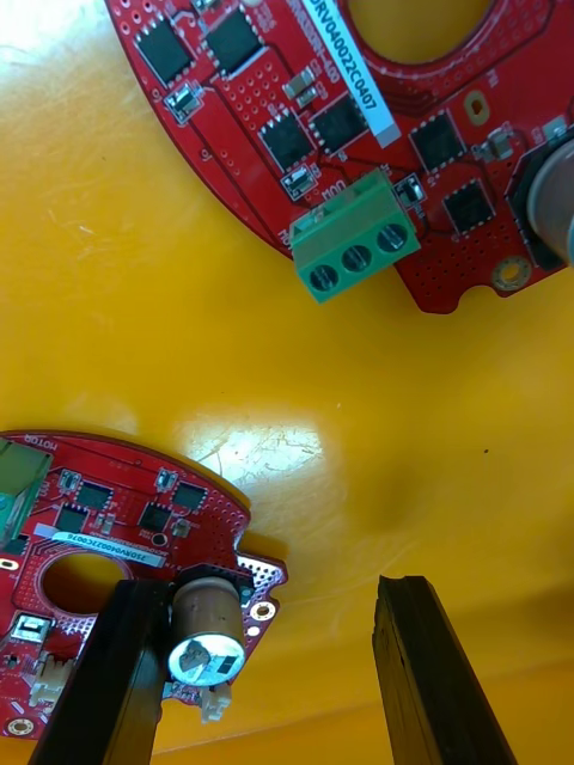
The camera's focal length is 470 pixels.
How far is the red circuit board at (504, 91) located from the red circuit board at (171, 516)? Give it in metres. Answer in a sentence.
The real-world distance between the red circuit board at (504, 91) and the red circuit board at (171, 516) is approximately 0.095 metres.
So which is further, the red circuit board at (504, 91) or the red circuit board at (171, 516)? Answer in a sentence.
Checking the red circuit board at (504, 91) against the red circuit board at (171, 516), the farther from the camera turns out to be the red circuit board at (171, 516).
